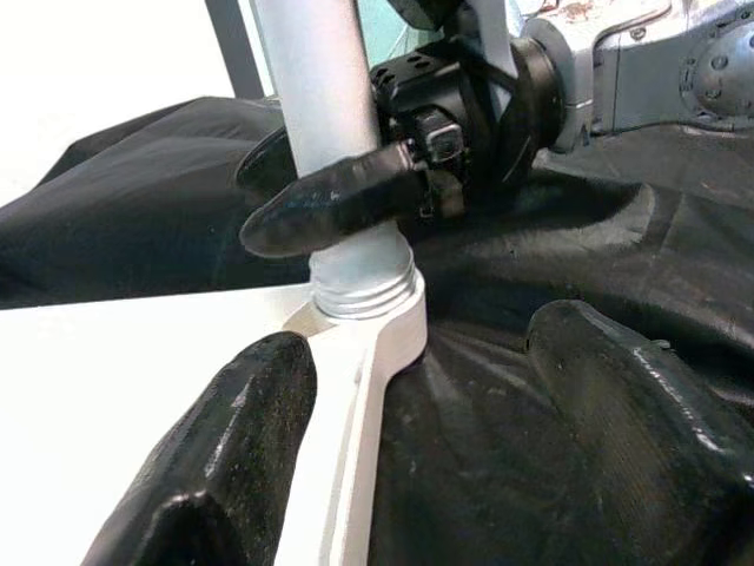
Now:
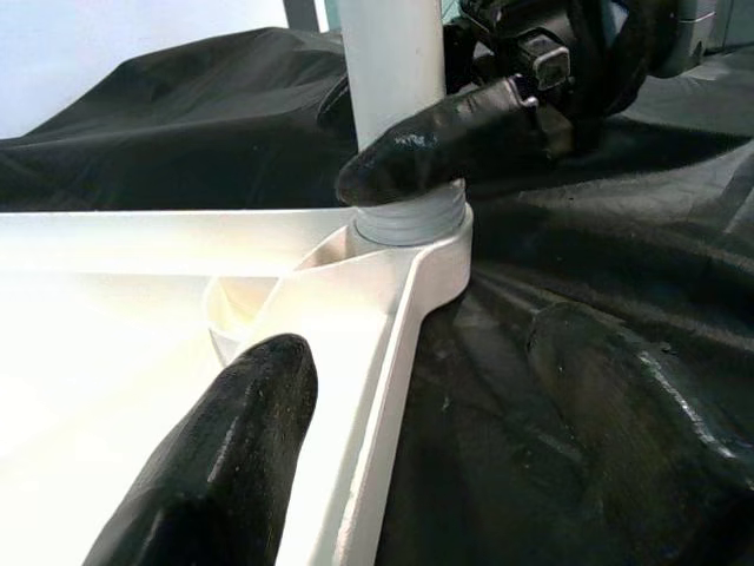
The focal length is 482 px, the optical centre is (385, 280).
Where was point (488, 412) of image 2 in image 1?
[453, 472]
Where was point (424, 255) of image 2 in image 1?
[383, 324]
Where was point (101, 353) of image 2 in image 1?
[71, 455]
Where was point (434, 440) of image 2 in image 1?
[405, 507]
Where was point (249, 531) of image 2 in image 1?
on the gripper
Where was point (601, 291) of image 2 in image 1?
hidden
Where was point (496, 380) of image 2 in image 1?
[458, 439]
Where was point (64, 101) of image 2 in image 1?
[11, 187]
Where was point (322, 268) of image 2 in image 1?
hidden
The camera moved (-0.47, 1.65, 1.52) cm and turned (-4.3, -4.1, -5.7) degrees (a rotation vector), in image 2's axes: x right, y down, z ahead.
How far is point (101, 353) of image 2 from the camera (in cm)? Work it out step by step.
Same point in image 1: (71, 455)
Lens distortion: small
Without the rotation = (71, 455) rotated by (4.3, 4.1, 5.7) degrees = (111, 381)
Disparity in y = 381 − 353 = 28 px
Pixels from centre = 381 − 280 = 101 px
Depth = (focal length × move down − pixels from centre × move ahead) / disparity = (482 × 1.65 − 101 × 1.52) / 28 = (795.3 − 153.52) / 28 = 641.78 / 28 = 22.9 cm
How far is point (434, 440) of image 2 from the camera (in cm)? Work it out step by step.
Same point in image 1: (405, 507)
Lens distortion: small
Without the rotation = (405, 507) rotated by (4.3, 4.1, 5.7) degrees = (418, 468)
Disparity in y = 468 − 440 = 28 px
Pixels from centre = 468 − 280 = 188 px
Depth = (focal length × move down − pixels from centre × move ahead) / disparity = (482 × 1.65 − 188 × 1.52) / 28 = (795.3 − 285.76) / 28 = 509.54 / 28 = 18.2 cm
